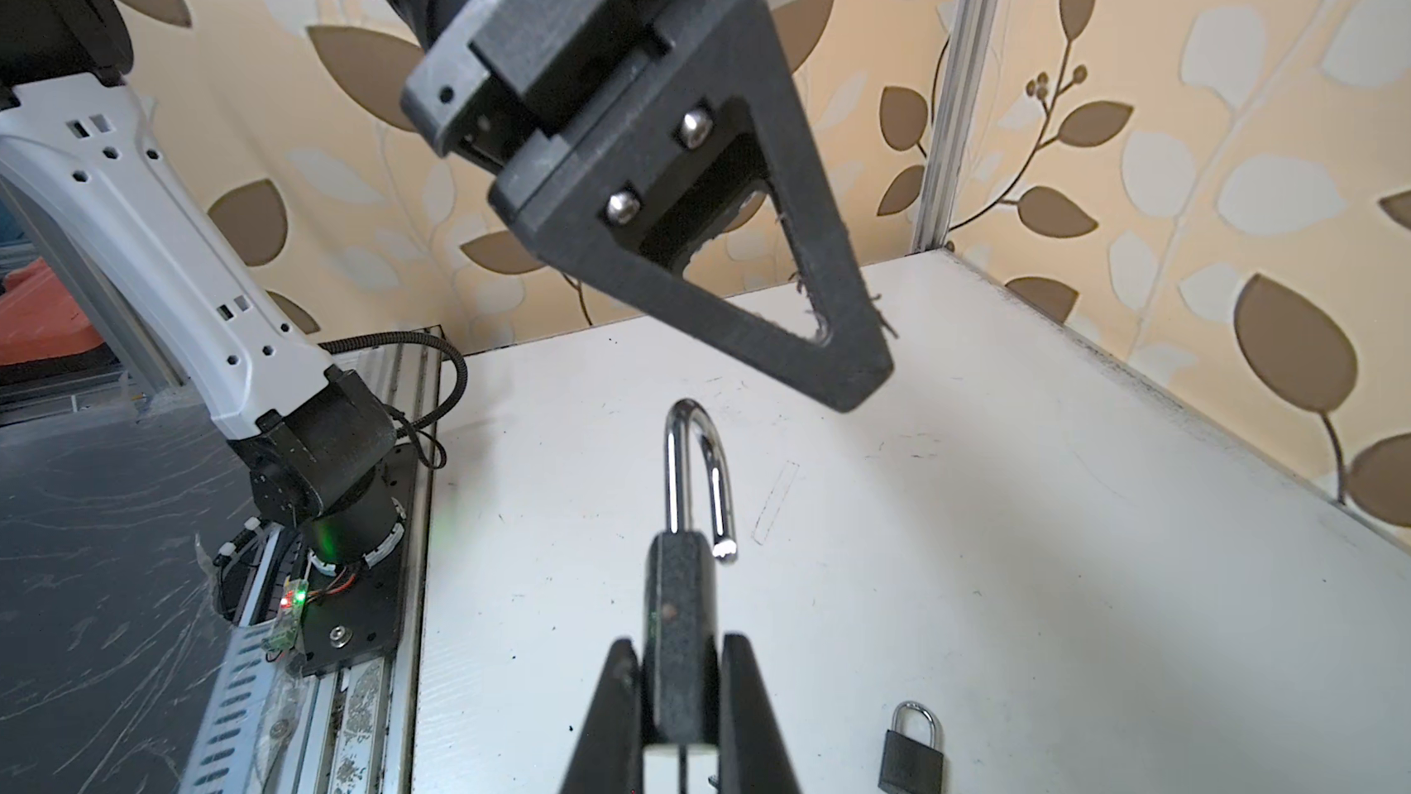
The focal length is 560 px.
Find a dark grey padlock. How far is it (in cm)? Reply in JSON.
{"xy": [913, 763], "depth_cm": 31.5}
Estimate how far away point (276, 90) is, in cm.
54.6
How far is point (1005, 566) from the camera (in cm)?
42.0
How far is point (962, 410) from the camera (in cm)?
55.4
